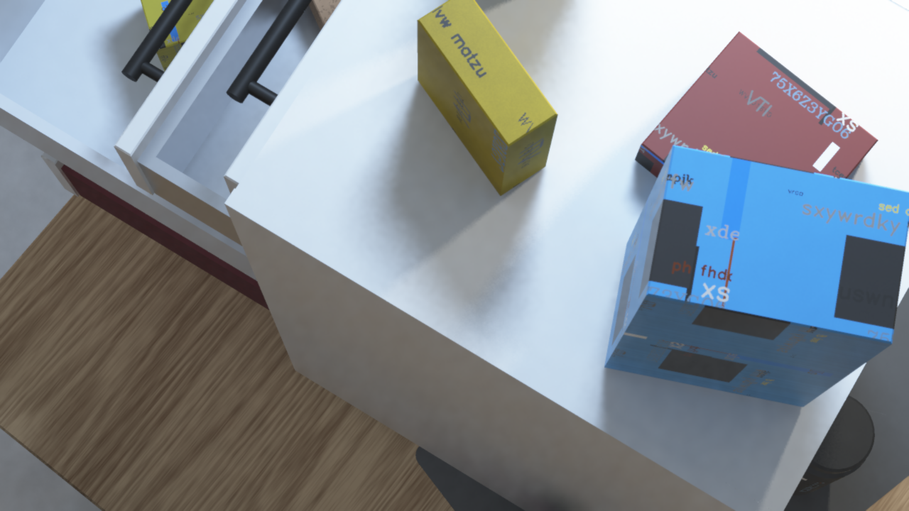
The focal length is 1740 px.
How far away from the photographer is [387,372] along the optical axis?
1101mm

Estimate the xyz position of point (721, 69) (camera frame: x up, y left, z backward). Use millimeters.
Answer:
(94, -135, -881)

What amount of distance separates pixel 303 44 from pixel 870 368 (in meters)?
0.552

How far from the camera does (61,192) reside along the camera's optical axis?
2385 millimetres

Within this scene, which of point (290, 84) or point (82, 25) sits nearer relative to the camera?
point (290, 84)

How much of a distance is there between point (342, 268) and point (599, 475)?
8.53 inches

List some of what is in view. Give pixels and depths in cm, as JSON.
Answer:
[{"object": "box", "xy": [484, 93], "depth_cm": 81.4}]

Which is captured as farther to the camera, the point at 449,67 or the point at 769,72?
the point at 769,72

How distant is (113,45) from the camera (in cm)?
121.6

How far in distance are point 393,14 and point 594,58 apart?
0.355 ft

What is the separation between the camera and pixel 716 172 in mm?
719

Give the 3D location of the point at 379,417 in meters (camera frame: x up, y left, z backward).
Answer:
(-0.125, 0.058, -1.342)

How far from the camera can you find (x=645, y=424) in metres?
0.867

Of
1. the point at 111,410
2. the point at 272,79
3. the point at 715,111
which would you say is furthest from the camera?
the point at 111,410

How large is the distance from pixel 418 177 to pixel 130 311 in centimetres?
55.2

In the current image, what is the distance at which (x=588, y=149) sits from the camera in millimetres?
900

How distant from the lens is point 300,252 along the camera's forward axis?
2.925 ft

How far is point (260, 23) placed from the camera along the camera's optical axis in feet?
3.513
